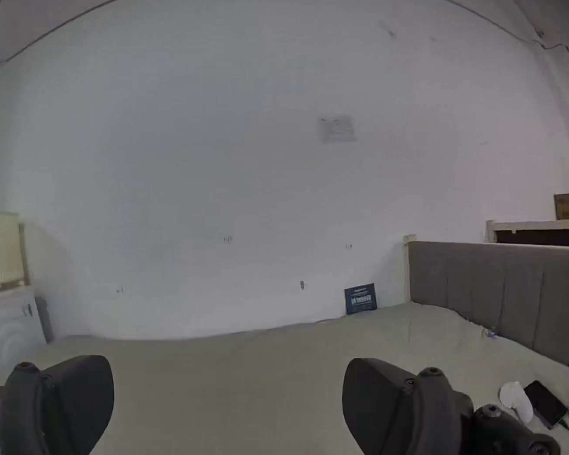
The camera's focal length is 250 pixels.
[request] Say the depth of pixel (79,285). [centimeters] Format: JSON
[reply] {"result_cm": 107.0}
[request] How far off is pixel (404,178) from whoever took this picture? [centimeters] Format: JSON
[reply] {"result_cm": 136.3}
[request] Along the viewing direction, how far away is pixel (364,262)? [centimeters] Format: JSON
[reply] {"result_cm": 130.1}
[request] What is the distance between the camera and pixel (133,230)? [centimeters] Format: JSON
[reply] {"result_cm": 113.8}
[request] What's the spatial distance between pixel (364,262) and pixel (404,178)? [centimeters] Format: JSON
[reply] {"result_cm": 54.4}
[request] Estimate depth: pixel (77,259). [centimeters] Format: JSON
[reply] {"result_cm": 107.7}
